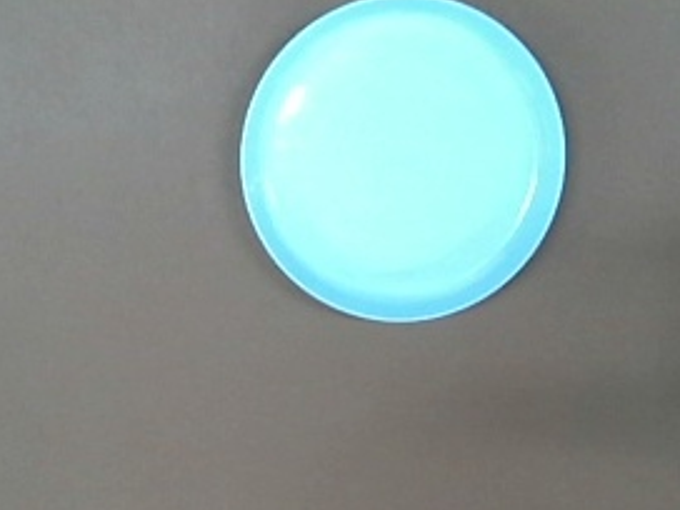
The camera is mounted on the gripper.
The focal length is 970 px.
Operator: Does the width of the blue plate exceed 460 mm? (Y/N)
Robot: N
